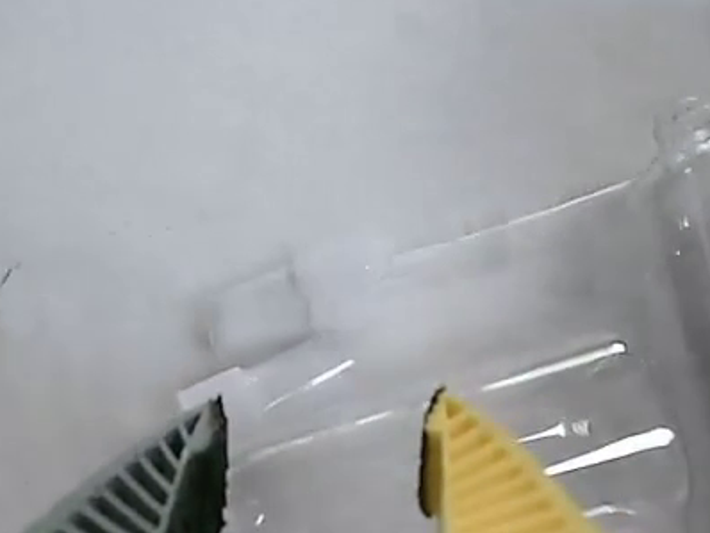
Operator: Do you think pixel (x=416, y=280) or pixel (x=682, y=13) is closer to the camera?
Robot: pixel (x=416, y=280)
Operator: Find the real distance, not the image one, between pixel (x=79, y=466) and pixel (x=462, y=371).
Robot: 9.9 cm
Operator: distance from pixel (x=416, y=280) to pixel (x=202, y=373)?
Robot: 6.2 cm
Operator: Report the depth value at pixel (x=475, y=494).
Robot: 10.9 cm
